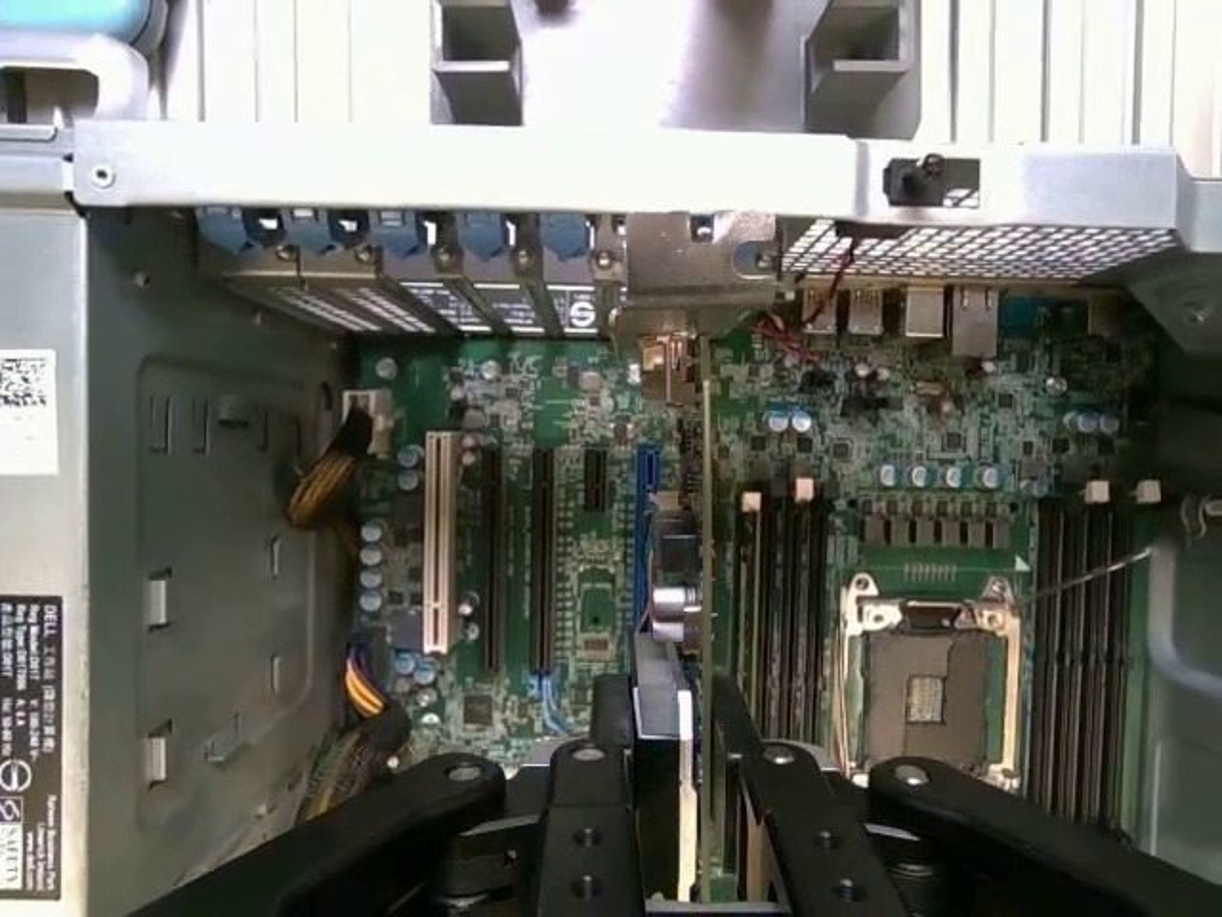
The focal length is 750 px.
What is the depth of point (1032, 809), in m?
0.09
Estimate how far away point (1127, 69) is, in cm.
32.0
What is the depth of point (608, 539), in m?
0.30
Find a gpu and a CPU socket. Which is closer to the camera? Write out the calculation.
Gpu: pixel (682, 629), depth ≈ 14.5 cm
CPU socket: pixel (932, 681), depth ≈ 30.4 cm
Comparison: 14.5 < 30.4
Closer: gpu
